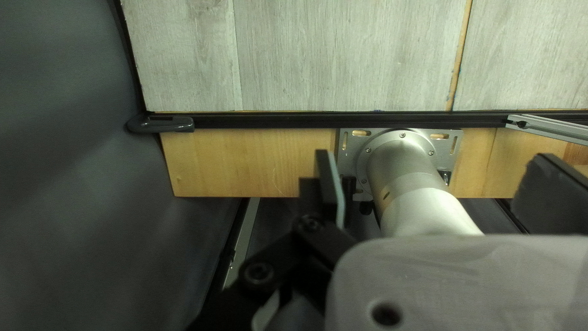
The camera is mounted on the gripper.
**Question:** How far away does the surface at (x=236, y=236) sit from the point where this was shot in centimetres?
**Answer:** Around 76.1 cm.

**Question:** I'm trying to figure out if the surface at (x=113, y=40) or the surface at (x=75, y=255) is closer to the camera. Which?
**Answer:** The surface at (x=75, y=255).

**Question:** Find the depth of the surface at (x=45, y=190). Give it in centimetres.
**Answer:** Around 34.4 cm.

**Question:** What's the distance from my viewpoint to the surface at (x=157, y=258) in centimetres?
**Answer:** Around 50.4 cm.

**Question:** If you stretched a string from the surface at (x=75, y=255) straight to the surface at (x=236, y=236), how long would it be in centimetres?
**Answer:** Around 41.5 cm.

